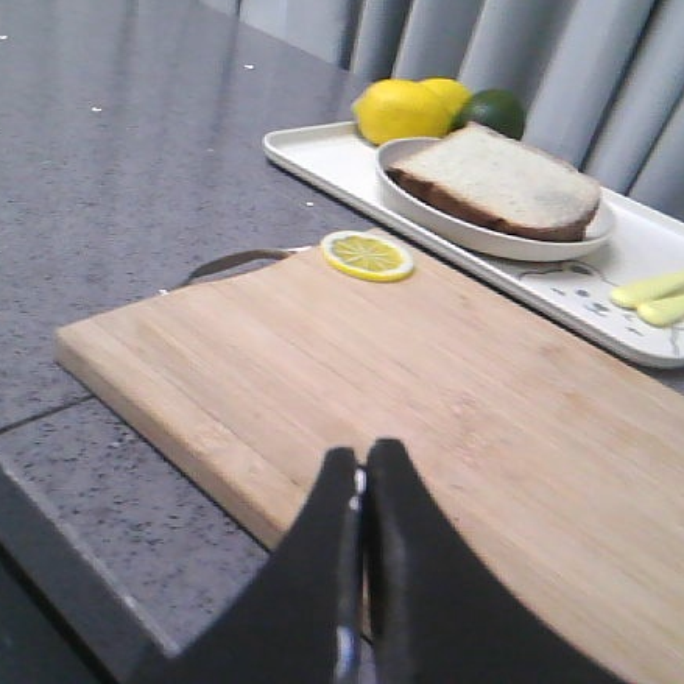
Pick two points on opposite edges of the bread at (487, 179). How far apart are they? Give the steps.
Physical size ~ 13.6 cm
Opposite edges: (421, 151), (587, 222)
Apparent size = sqrt((587 - 421)**2 + (222 - 151)**2) = 181 px
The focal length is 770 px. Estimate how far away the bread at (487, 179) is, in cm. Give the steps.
Distance = focal length * physical size / apparent size = 770 * 13.6 / 181 = 57.9 cm
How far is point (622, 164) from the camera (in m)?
0.763
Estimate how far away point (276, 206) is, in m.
0.557
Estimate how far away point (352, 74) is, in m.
0.941
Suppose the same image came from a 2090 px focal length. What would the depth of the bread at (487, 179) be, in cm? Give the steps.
Distance = focal length * physical size / apparent size = 2090 * 13.6 / 181 = 157.0 cm
